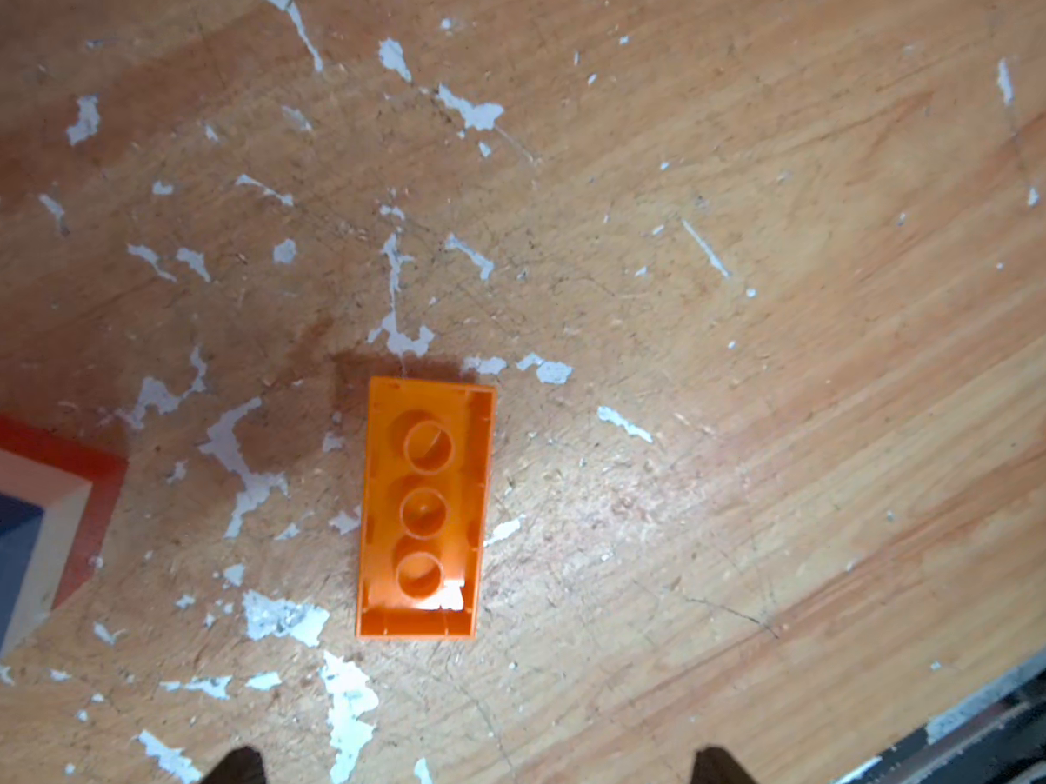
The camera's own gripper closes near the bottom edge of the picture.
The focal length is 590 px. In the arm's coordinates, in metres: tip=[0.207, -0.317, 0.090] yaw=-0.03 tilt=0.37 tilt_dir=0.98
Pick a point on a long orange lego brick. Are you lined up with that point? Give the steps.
Long orange lego brick: at (419, 504)
Spot straight below the gripper: (427, 610)
Error right in the picture ≈ -0.002 m
Error up in the picture ≈ 0.027 m
Picture right, in the arm's axes = (cos(yaw), sin(yaw)) = (cos(-0.03), sin(-0.03)) = (1.000, -0.030)
Picture up, in the arm's axes = (-sin(yaw), cos(yaw)) = (0.030, 1.000)
Move = error right × picture right + error up × picture up = -0.002 × (1.000, -0.030) + 0.027 × (0.030, 1.000) = (-0.001, 0.027) m
New position = tip + move = (0.207, -0.317) + (-0.001, 0.027) = (0.206, -0.290) m
Length of the move = √((-0.001)² + 0.027²) = 0.027 m
Lined up (within 0.02 m)? 0.027 ≥ 0.02, so no
